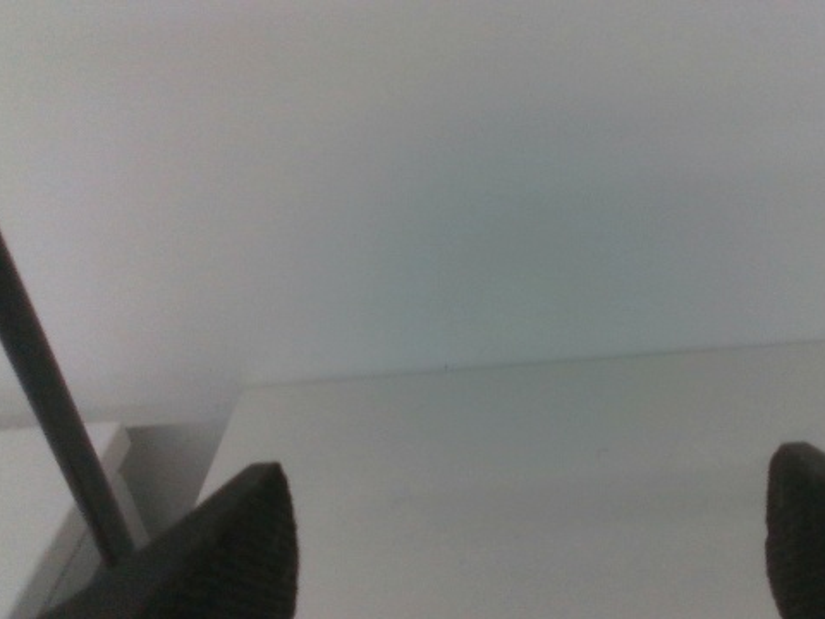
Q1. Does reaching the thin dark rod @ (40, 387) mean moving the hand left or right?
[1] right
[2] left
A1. 2

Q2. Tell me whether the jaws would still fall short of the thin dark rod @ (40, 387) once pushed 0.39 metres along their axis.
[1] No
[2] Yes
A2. 1

